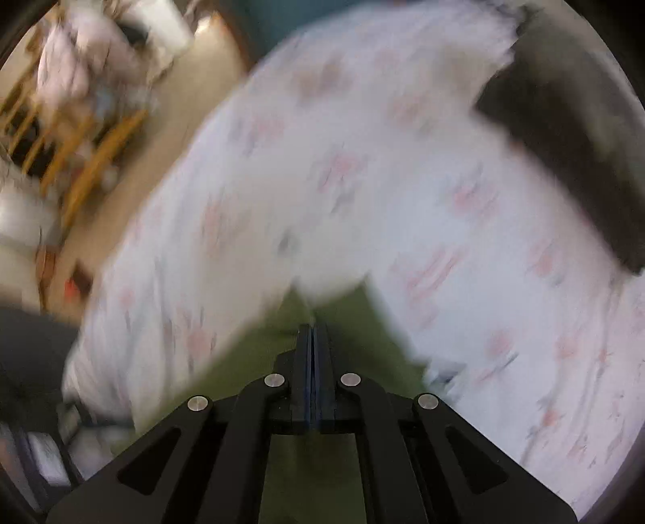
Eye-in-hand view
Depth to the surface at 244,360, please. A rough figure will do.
about 15 centimetres
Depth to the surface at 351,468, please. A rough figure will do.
about 11 centimetres
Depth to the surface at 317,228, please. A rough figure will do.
about 18 centimetres
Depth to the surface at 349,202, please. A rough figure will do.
about 18 centimetres
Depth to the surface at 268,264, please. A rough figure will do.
about 17 centimetres
